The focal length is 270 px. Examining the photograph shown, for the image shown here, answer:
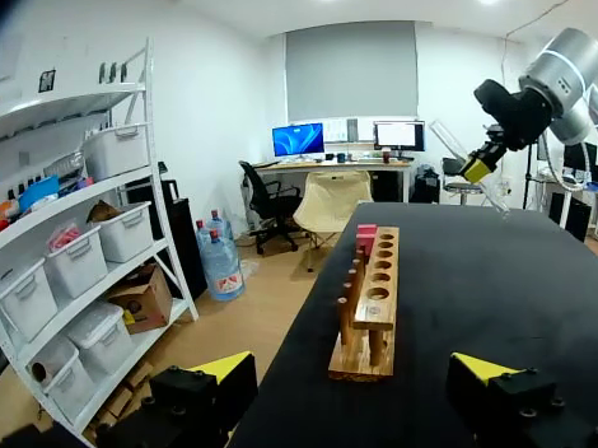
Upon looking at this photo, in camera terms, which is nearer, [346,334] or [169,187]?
[346,334]

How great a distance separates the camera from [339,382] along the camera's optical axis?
242mm

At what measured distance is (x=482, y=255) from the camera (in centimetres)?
46.4

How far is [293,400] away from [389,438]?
0.104 meters

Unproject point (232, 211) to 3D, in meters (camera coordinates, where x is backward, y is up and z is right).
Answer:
(-2.837, 0.140, -0.722)

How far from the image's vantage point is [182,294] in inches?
61.95

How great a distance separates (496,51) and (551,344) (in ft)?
11.090

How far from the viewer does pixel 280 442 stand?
0.592ft

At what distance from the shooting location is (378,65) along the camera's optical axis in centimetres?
258.7

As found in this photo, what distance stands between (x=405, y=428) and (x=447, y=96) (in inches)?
124.70

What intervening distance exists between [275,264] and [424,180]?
1621mm

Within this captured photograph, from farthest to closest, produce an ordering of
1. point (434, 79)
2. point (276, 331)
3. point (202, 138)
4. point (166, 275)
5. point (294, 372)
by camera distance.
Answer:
point (434, 79) > point (202, 138) > point (166, 275) > point (276, 331) > point (294, 372)

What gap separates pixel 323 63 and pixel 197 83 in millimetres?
1518

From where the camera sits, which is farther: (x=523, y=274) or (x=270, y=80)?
(x=270, y=80)

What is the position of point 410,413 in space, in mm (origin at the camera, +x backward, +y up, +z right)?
(-187, -175, 97)

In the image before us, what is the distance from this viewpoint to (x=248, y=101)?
2.766 meters

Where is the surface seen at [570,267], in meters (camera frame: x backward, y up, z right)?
(-0.346, -0.073, 0.574)

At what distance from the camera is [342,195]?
82.92 inches

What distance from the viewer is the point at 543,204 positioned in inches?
78.20

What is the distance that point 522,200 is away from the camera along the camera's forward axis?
2.350 metres

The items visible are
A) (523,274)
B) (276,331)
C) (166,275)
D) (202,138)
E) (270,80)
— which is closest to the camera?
(523,274)

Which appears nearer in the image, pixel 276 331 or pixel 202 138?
pixel 276 331

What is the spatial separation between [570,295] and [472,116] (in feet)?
9.434
